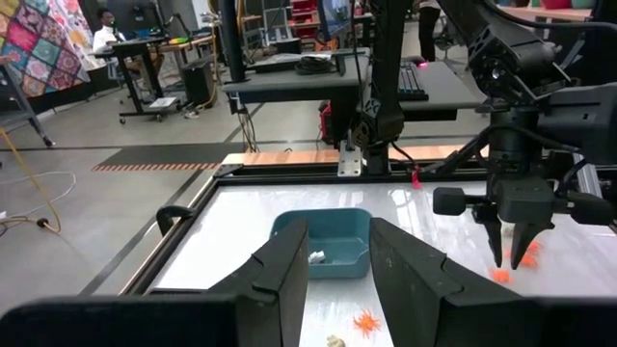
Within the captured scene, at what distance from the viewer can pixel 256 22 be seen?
5.761m

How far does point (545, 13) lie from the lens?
6.732 feet

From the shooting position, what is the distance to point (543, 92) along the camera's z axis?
1.111 ft

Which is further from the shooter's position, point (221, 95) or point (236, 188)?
point (221, 95)

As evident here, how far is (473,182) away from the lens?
632 millimetres

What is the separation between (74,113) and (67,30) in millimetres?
1301

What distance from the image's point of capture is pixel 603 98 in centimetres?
28.7

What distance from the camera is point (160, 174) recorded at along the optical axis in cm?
271.4

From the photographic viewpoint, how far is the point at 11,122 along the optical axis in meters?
3.252

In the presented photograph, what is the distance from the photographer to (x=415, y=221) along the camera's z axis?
0.550m

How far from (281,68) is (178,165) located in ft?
6.766

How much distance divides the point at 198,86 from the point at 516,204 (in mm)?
4358

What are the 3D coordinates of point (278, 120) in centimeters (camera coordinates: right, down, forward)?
(-37.9, -63.4, 357.4)

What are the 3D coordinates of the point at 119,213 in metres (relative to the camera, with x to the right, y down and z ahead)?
(-1.393, 0.269, 2.246)

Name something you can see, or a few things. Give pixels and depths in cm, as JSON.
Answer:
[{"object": "pale trinket", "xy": [317, 255], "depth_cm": 48.0}]

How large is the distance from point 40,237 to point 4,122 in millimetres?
1988

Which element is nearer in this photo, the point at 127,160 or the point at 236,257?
the point at 236,257

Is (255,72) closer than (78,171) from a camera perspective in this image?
Yes
